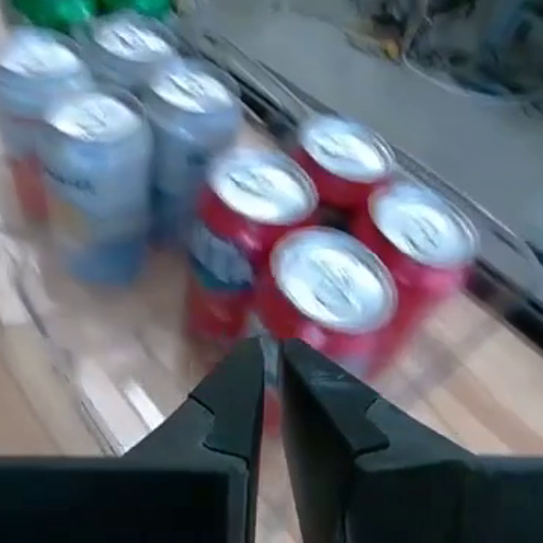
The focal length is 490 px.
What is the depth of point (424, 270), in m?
0.248
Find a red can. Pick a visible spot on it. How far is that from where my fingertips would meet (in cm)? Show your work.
Where the fingertips would meet: pixel (269, 359), depth ≈ 10.9 cm
Red can: pixel (260, 196), depth ≈ 25.5 cm
Ahead = object depth − fingertip depth = 25.5 − 10.9 = 14.6 cm
Right of the fingertips ≈ 0.9 cm
Down from the fingertips ≈ -5.9 cm
Distance = √(ahead² + right² + down²) = √(14.6² + 0.9² + (-5.9)²) = 15.8 cm
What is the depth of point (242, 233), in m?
0.249
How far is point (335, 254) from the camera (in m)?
0.242
